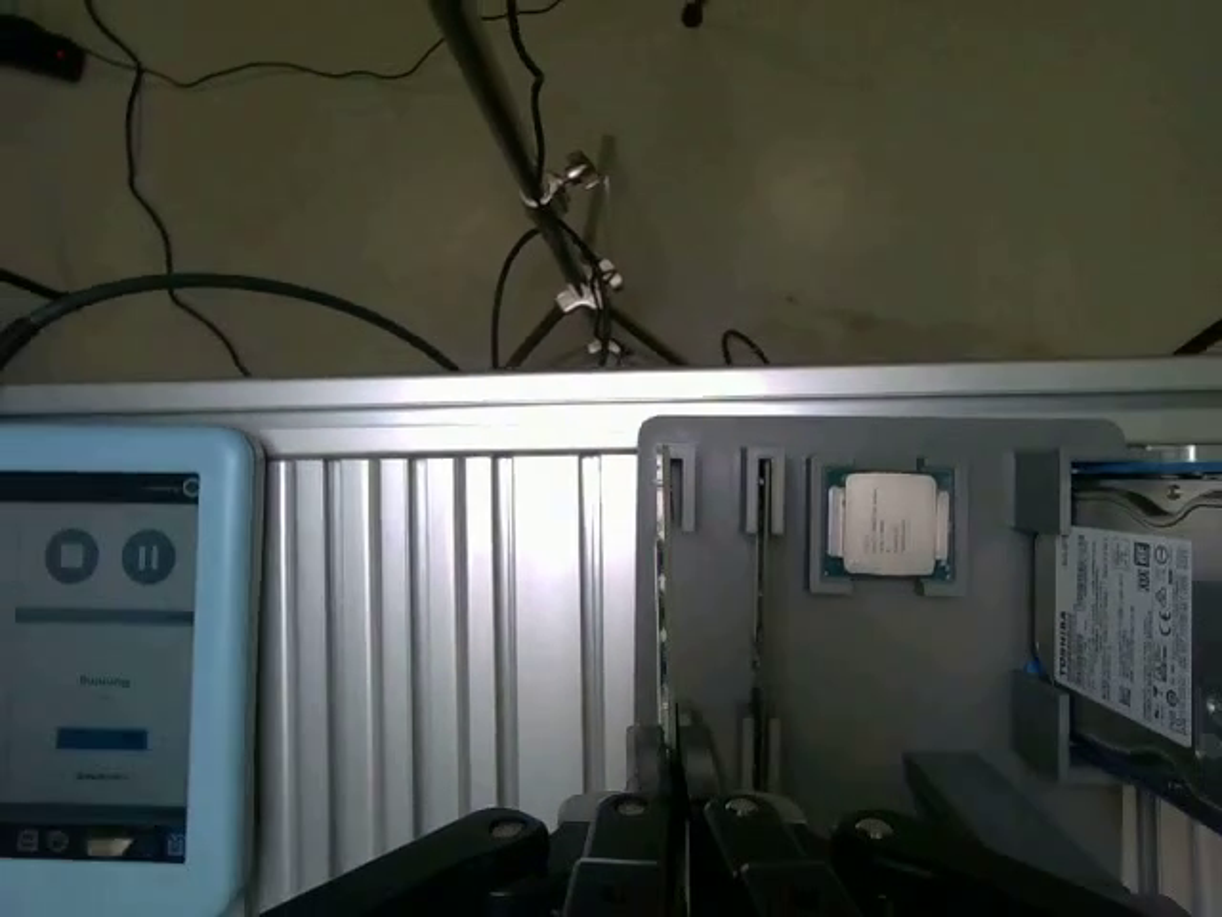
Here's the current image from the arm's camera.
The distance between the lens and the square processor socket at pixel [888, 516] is 31 cm.
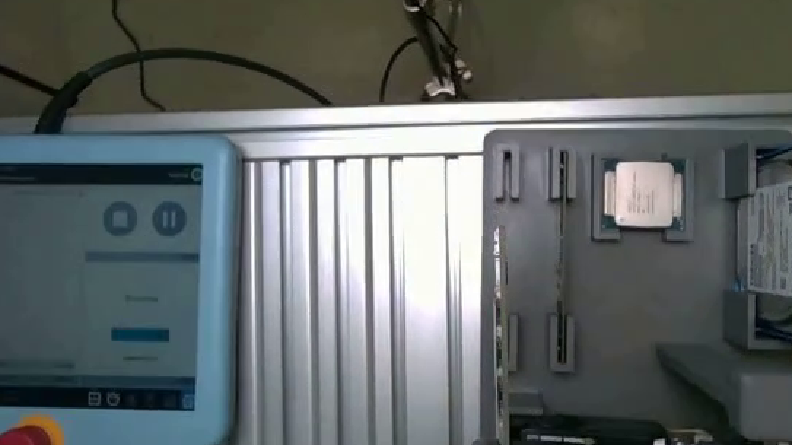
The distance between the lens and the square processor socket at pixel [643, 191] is 37 cm.
